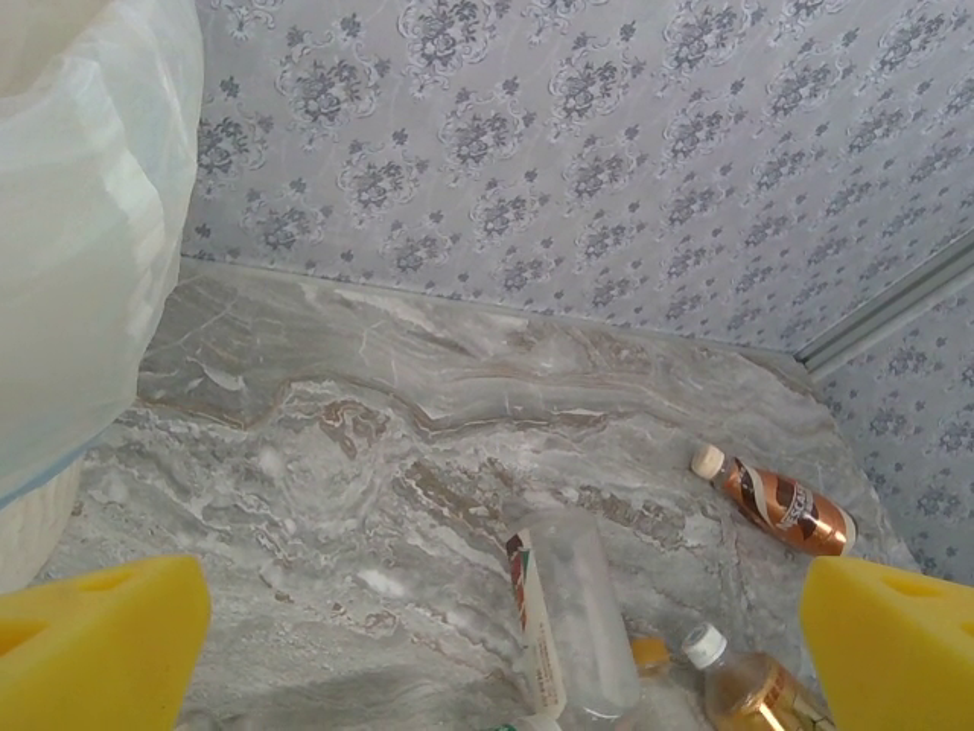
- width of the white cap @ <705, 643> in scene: 3 cm.
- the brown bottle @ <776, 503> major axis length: 17 cm.
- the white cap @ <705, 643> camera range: 46 cm.
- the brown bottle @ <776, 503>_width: 5 cm.
